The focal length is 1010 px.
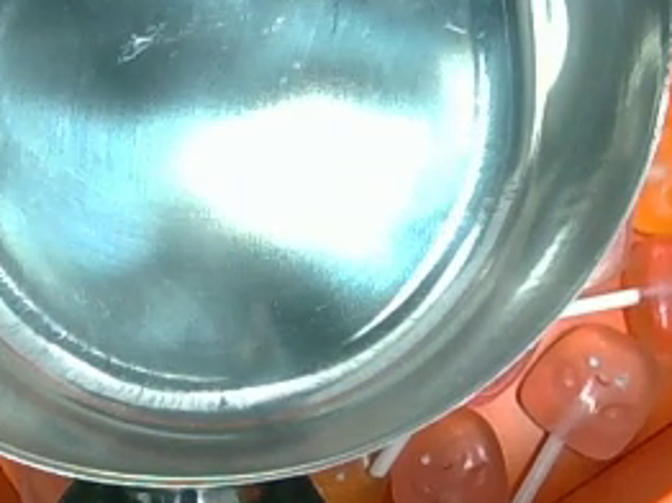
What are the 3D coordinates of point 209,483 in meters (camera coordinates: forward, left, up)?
(0.115, 0.015, -0.027)

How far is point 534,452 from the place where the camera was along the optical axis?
18.2 cm

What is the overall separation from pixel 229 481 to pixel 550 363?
81 millimetres

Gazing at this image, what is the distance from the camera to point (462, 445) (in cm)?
17.9

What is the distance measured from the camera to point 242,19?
16.1cm

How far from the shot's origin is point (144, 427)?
0.413ft

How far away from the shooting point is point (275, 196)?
15.5 cm

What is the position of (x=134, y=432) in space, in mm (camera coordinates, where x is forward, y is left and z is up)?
(124, 26, -23)

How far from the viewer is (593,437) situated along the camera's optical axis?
0.177 metres

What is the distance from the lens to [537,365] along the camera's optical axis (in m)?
0.180

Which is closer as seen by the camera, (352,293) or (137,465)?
(137,465)

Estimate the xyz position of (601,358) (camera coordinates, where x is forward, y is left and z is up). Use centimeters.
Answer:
(17.9, -4.5, -1.9)

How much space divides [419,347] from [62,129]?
64 millimetres

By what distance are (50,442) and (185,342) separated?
0.031 meters

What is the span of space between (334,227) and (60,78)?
4.8 cm

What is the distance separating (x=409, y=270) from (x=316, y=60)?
0.120 feet

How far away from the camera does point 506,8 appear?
0.160 metres

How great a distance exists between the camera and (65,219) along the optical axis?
0.490ft

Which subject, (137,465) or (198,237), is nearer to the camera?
(137,465)

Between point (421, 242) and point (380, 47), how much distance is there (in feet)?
0.104
